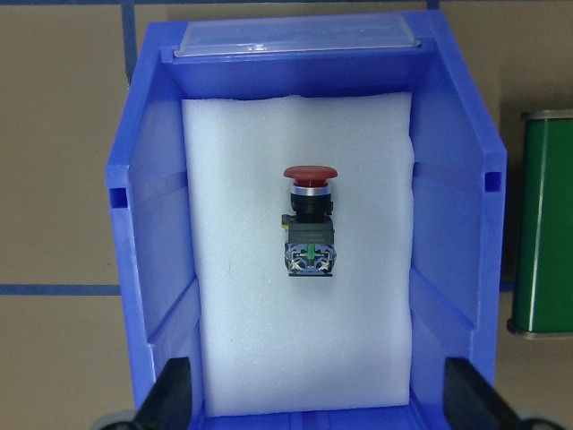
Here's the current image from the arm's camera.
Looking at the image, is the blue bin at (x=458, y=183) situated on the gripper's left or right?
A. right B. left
A.
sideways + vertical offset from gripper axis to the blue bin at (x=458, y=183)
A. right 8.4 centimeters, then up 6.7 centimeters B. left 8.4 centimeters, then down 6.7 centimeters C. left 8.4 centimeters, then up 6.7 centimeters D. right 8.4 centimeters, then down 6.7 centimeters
A.
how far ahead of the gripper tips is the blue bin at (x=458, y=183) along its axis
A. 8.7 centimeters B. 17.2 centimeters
A.
